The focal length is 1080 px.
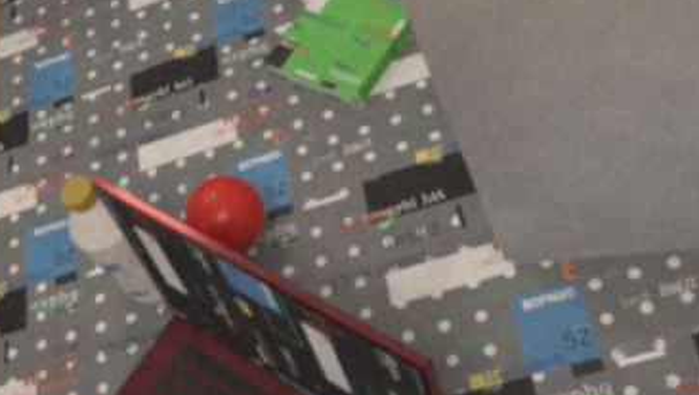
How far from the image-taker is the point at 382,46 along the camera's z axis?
1.084m

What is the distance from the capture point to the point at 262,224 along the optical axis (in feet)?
3.304

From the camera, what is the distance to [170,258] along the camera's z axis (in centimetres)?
86.8

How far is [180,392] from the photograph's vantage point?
0.960 metres

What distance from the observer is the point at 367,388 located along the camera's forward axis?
2.603 ft

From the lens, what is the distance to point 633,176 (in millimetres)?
811

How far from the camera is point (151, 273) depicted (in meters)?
0.942

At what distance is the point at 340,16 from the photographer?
112.1 cm
